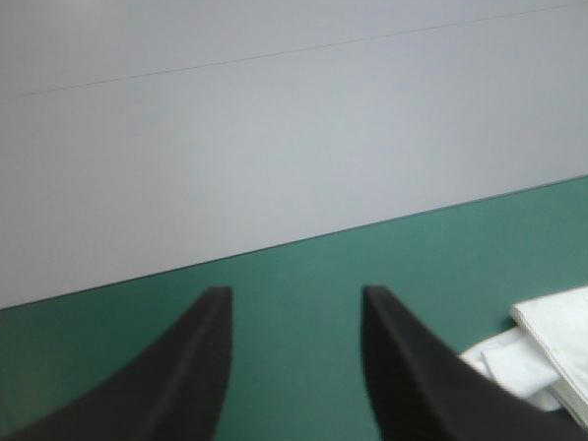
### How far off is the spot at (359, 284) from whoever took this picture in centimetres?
51.6

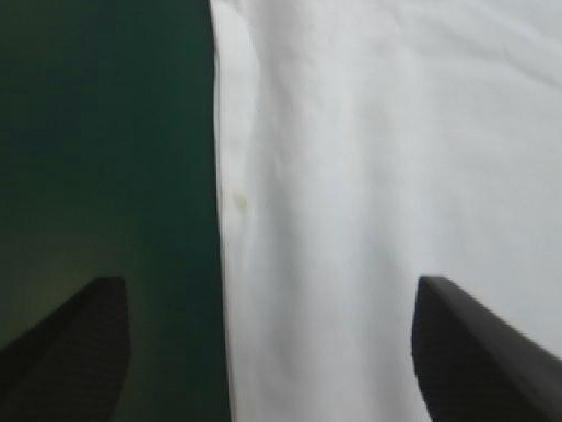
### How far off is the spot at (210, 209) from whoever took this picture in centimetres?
18.8

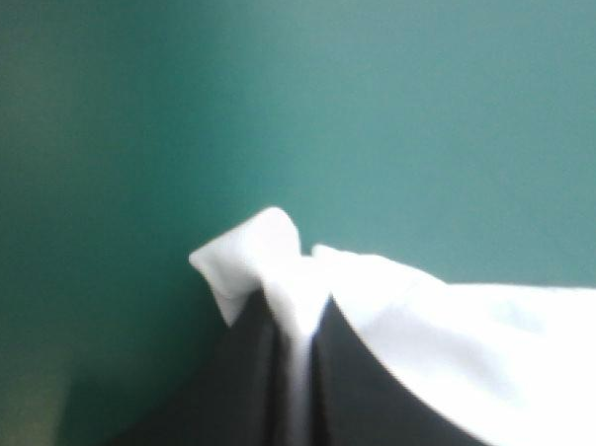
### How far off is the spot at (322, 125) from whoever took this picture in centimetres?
14.5

